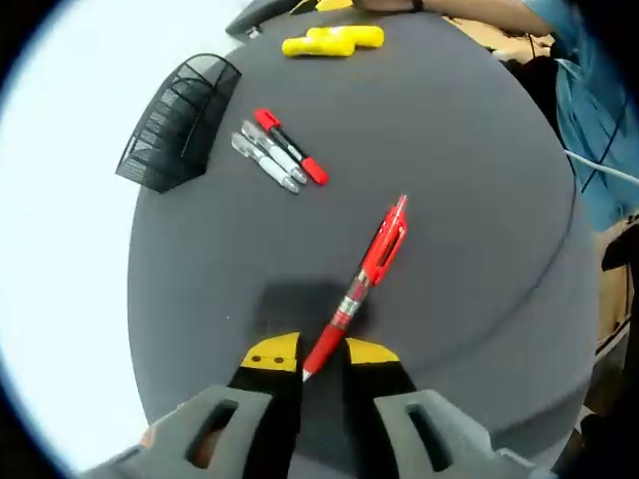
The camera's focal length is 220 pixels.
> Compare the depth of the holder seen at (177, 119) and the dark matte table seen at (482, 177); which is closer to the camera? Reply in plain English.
The dark matte table, by the look of it.
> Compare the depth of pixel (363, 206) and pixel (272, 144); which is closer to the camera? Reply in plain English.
Pixel (363, 206), by the look of it.
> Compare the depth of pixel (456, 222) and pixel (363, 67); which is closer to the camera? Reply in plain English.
Pixel (456, 222), by the look of it.
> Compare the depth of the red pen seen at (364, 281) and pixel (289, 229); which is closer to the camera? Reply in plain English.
The red pen seen at (364, 281), by the look of it.
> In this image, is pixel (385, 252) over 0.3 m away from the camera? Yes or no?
no
